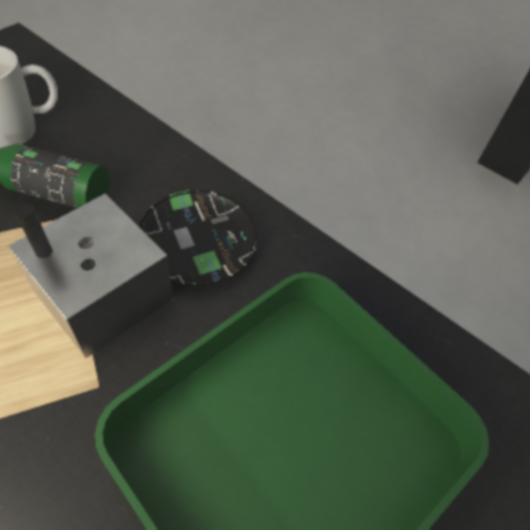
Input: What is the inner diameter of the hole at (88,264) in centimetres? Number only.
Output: 1.4
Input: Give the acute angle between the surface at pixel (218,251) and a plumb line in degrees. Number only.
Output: 90
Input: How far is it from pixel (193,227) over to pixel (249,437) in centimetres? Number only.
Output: 25.8
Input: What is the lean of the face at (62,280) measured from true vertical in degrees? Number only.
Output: 90
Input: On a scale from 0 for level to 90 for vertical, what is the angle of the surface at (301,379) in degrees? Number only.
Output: 0
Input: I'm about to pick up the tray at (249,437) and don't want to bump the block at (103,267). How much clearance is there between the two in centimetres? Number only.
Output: 7.4
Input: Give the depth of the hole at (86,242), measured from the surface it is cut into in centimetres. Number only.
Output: 0.9
